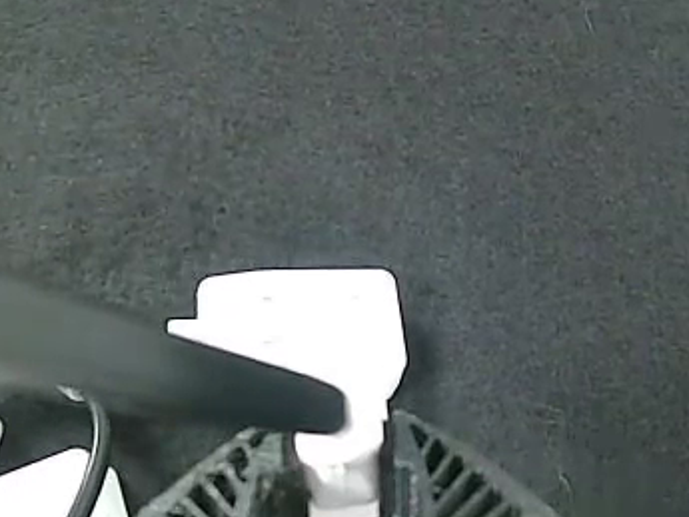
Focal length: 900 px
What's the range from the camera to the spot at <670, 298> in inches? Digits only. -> 9.1
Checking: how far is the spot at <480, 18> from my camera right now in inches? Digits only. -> 11.2
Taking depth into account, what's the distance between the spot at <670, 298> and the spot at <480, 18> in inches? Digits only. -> 4.2
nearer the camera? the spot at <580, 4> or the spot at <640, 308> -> spot at <640, 308>
